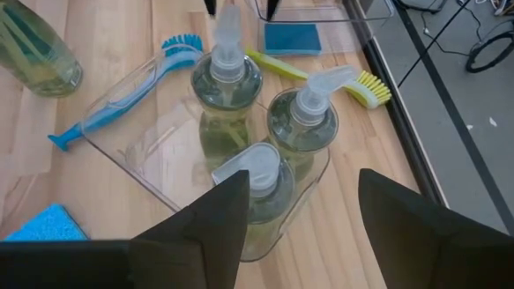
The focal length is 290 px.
**If you push the blue dish brush seen at (182, 47) sideways from its right side, as seen from the camera, does it move away from the gripper or toward the gripper?
a: toward the gripper
b: away from the gripper**
b: away from the gripper

**Suppose the blue dish brush seen at (182, 47) is dragged straight away from the yellow-green dish brush seen at (367, 89). Which way does it move in the camera's view, left or right?
a: right
b: left**
b: left

**Asked which side of the yellow-green dish brush seen at (367, 89) the blue sponge seen at (51, 226) is on, which answer would be a lie, left or right?
a: right
b: left**
a: right

**Printing this photo line by line beginning at the top, would the blue sponge seen at (51, 226) start printing earlier than the blue dish brush seen at (182, 47)?
a: no
b: yes**
a: no

**If a horizontal line sweeps down the photo from its top edge, which would it touch first, the yellow-green dish brush seen at (367, 89) or the blue sponge seen at (51, 226)?
a: the yellow-green dish brush
b: the blue sponge**
a: the yellow-green dish brush

**Would the test x < width / 2 evaluate to true for the blue sponge seen at (51, 226)?
a: yes
b: no**
a: yes

